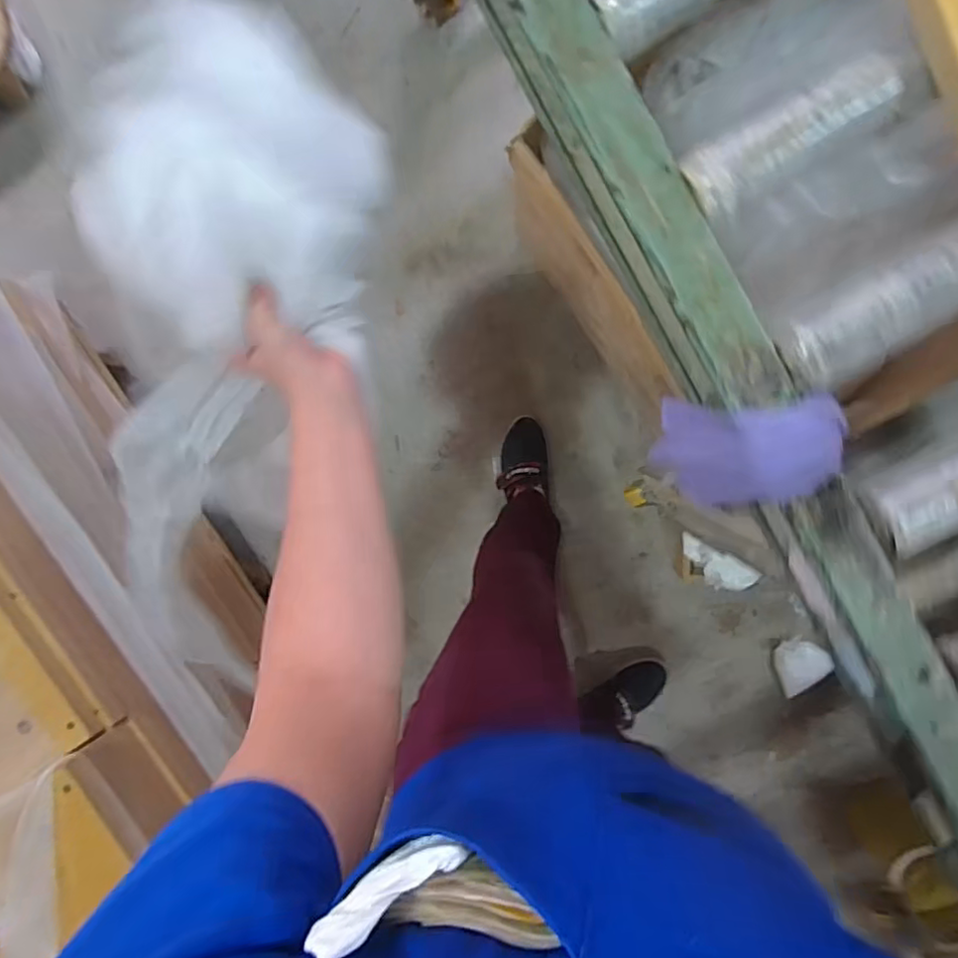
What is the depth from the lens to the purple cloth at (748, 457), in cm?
55.3
